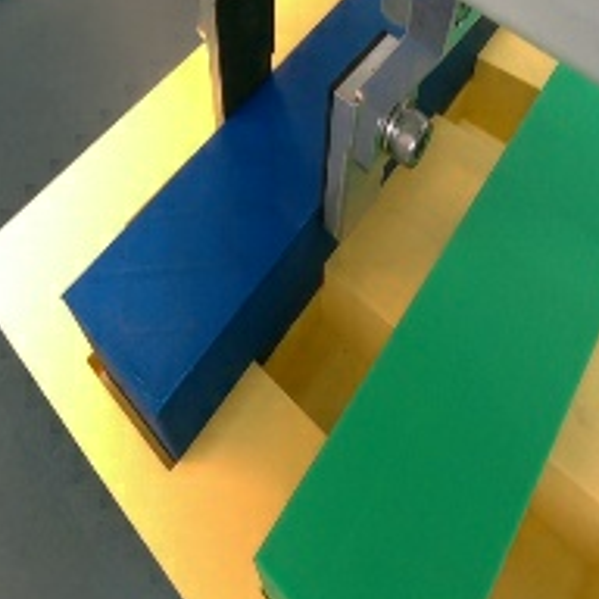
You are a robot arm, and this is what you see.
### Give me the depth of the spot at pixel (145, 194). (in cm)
17.3 centimeters

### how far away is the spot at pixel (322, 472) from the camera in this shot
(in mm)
104 millimeters

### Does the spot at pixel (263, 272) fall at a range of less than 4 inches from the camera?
no

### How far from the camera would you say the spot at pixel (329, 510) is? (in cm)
10.1 centimeters

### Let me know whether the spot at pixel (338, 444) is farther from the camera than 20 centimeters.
no

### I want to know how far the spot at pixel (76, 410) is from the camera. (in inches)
5.5 inches

